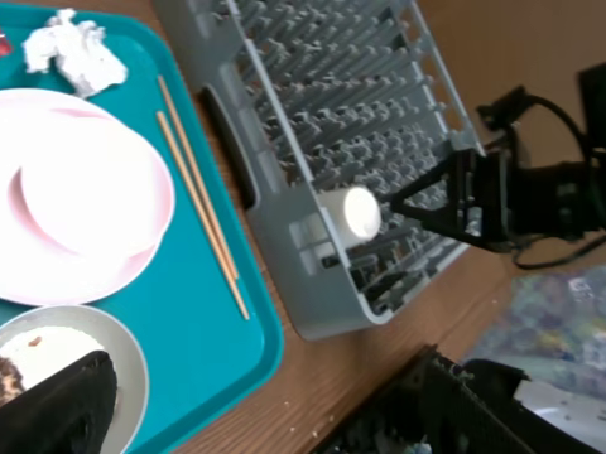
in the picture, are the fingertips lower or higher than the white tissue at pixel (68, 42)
In the picture, the fingertips appear lower than the white tissue at pixel (68, 42).
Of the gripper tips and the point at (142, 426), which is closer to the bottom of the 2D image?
The point at (142, 426) is closer to the bottom edge than the gripper tips.
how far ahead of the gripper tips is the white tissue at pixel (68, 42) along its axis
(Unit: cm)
31.6 centimeters from the fingertips.
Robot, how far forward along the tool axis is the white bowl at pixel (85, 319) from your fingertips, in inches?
7.0 inches in the pointing direction.
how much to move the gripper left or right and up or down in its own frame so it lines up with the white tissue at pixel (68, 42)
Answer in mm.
The gripper should go 174 millimeters to the left and 62 millimeters up.
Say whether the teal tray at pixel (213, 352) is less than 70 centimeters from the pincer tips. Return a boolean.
True
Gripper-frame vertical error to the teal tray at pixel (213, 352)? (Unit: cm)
The gripper's vertical error to the teal tray at pixel (213, 352), expressed in its own frame, is 21.4 centimeters down.
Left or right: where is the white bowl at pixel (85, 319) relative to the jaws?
Going by the photo, left.
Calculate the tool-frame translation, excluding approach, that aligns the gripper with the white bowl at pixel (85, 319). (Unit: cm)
Aligning the claw with the white bowl at pixel (85, 319) in the gripper frame takes 14.1 centimeters to the left and 12.8 centimeters down.
